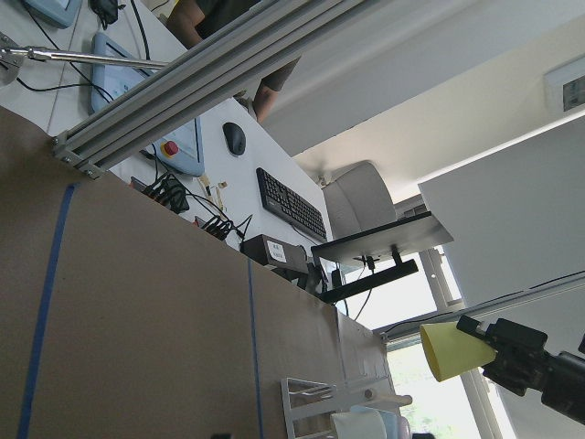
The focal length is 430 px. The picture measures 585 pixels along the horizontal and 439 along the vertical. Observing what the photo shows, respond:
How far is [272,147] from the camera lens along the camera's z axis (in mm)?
1541

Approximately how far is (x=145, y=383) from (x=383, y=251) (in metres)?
0.839

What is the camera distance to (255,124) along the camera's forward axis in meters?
1.480

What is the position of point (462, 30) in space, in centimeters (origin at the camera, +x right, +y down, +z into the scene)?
(86.7, -97.6, 216.4)

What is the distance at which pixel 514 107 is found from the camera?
96.21 inches

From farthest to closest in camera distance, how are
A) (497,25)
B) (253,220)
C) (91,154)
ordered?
(497,25) > (253,220) > (91,154)

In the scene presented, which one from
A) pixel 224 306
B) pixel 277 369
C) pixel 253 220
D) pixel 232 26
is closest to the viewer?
pixel 232 26

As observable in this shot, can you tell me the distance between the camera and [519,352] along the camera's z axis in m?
0.616

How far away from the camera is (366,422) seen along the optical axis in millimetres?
713

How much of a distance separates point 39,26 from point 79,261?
0.489 metres

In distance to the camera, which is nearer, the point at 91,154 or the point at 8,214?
the point at 8,214

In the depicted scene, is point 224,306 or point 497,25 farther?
point 497,25

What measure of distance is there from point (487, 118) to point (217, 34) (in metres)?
2.408

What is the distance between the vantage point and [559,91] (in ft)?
7.445

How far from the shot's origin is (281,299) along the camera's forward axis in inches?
36.81

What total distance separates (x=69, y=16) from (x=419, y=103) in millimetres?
1871

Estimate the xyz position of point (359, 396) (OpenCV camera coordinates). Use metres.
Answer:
(0.111, 0.291, 0.710)

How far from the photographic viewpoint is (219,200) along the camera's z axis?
1.067m

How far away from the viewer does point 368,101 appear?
7.596 feet

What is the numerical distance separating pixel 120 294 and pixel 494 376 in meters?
0.567

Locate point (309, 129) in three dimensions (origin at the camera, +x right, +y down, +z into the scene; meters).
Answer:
(0.094, -0.531, 2.436)

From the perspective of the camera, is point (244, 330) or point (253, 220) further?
point (253, 220)

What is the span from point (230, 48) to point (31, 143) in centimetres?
27.4
